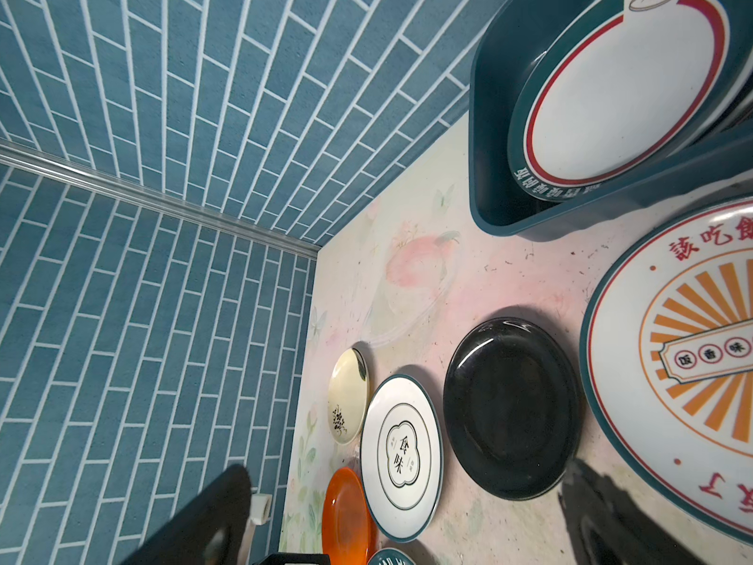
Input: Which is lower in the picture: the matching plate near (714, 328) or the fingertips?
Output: The fingertips
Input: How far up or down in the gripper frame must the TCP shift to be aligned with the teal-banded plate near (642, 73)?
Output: Up 12.1 centimeters
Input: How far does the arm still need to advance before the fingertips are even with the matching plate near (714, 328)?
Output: 11.0 centimeters
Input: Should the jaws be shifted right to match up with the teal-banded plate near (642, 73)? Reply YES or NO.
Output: YES
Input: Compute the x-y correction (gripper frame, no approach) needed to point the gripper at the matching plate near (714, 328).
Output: Right 20.4 centimeters; down 2.1 centimeters
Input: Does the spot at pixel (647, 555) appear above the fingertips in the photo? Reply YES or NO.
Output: NO
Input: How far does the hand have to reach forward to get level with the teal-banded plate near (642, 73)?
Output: 22.9 centimeters
